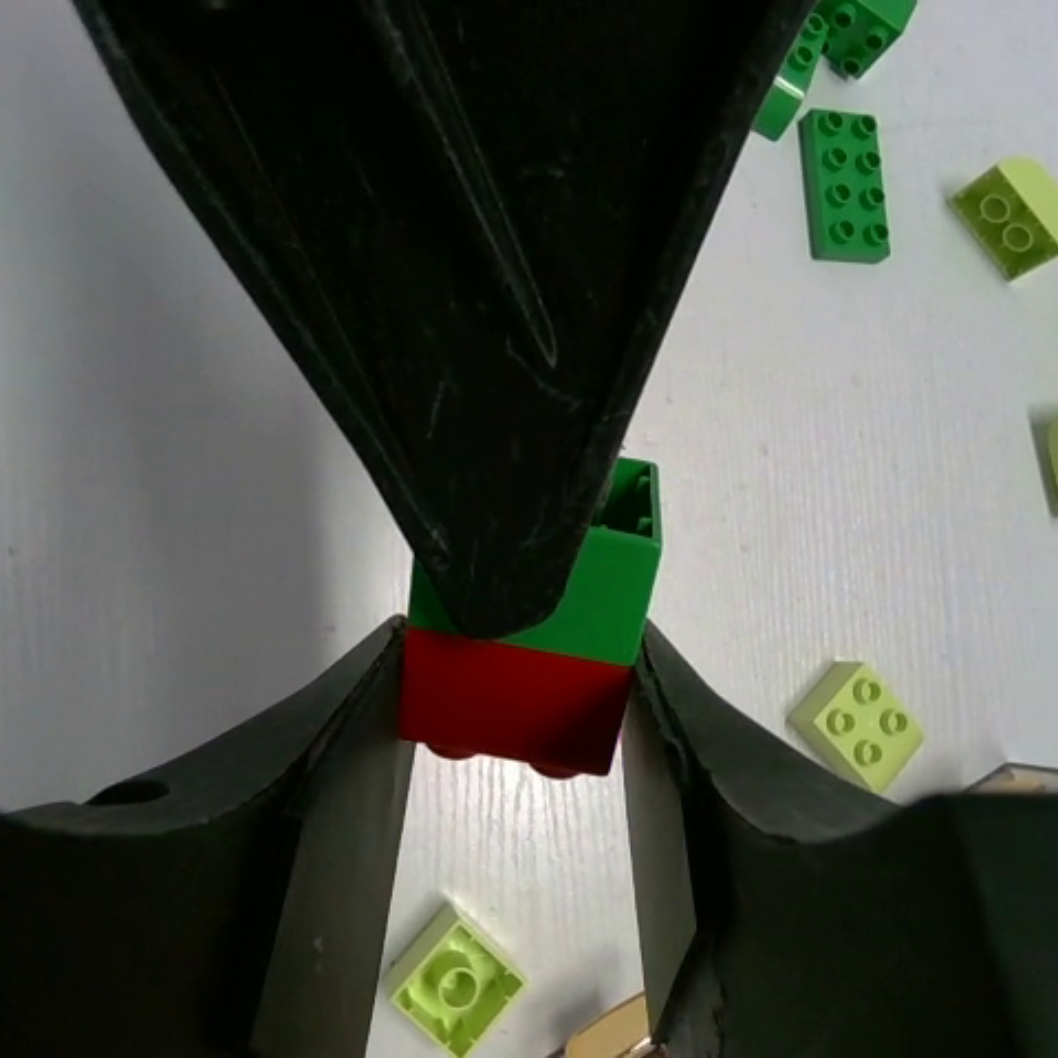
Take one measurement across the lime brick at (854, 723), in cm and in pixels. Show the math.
Real size ≈ 4.3 cm
Opposite edges: (818, 686), (900, 769)
Apparent size = sqrt((900 - 818)^2 + (769 - 686)^2) = 117 px
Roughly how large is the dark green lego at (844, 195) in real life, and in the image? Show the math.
Real size ≈ 6.5 cm
Opposite edges: (837, 111), (851, 260)
Apparent size = sqrt((851 - 837)^2 + (260 - 111)^2) = 150 px
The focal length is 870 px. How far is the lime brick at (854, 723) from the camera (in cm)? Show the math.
Distance = focal length * real size / apparent size = 870 * 4.3 / 117 = 32.0 cm
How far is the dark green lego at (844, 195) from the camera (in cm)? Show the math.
Distance = focal length * real size / apparent size = 870 * 6.5 / 150 = 37.7 cm
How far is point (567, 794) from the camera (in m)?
0.31
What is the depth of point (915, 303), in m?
0.37
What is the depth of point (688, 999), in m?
0.08
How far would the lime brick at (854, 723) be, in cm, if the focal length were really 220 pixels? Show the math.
Distance = focal length * real size / apparent size = 220 * 4.3 / 117 = 8.1 cm
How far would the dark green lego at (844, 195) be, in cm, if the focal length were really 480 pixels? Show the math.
Distance = focal length * real size / apparent size = 480 * 6.5 / 150 = 20.8 cm
